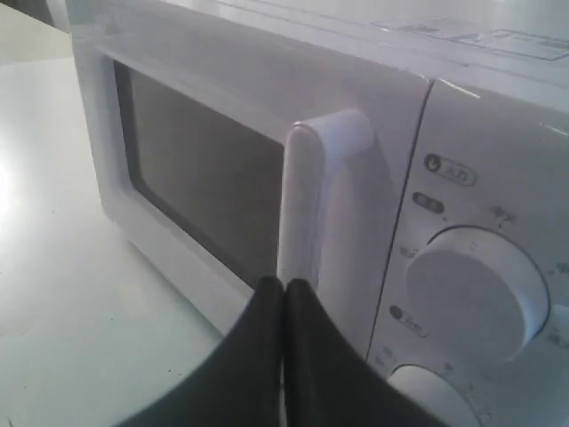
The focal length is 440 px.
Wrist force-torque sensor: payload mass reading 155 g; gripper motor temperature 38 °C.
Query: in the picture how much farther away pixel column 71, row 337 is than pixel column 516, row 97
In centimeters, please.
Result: 23.4
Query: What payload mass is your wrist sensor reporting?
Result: My wrist sensor is reporting a payload mass of 155 g.
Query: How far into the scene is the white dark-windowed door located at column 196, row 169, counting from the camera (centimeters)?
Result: 30.8
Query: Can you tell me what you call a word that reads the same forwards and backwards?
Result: A palindrome
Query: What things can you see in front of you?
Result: I can see a white microwave with a dark window, a handle and round knobs, along with my dark gripper.
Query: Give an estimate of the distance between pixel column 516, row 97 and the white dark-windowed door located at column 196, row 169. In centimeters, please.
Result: 22.4
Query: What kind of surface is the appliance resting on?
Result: A plain, pale surface
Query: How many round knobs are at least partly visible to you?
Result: Two
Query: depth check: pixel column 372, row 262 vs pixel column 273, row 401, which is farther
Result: pixel column 372, row 262
